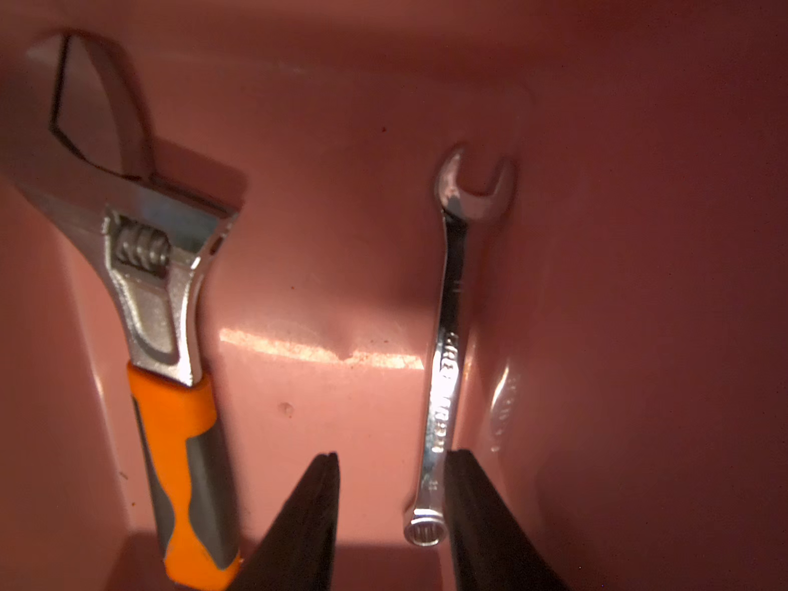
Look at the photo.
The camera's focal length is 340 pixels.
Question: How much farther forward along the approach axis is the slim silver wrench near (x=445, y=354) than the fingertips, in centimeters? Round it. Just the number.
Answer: 3

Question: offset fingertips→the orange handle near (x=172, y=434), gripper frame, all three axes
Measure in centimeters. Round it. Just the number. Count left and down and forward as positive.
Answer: 7, 0, 1

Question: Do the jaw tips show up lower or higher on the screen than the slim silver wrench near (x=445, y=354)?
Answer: lower

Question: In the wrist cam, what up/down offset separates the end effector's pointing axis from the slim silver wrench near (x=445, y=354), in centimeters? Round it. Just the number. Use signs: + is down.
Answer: -2

